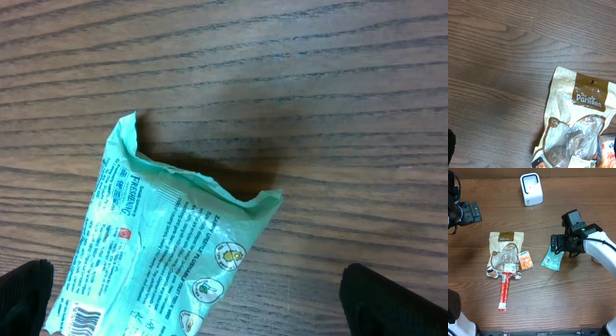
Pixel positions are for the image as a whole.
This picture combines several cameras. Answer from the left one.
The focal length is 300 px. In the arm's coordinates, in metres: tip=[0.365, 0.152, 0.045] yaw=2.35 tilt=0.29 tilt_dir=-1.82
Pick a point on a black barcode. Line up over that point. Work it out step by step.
Black barcode: pixel (84, 321)
Going straight down, the gripper lands at: (207, 245)
Error right in the image ~ -0.062 m
Error up in the image ~ -0.050 m
Image right, in the arm's axes = (cos(yaw), sin(yaw)) = (cos(2.35), sin(2.35)) = (-0.703, 0.711)
Image up, in the arm's axes = (-sin(yaw), cos(yaw)) = (-0.711, -0.703)
Move = error right * image right + error up * image up = -0.062 * (-0.703, 0.711) + (-0.050) * (-0.711, -0.703) = (0.079, -0.009) m
Goal = tip + move = (0.365, 0.152) + (0.079, -0.009) = (0.444, 0.143) m
Distance to move = sqrt(0.079**2 + (-0.009)**2) = 0.080 m
Already lined up (within 0.02 m)? 0.080 >= 0.02, so no
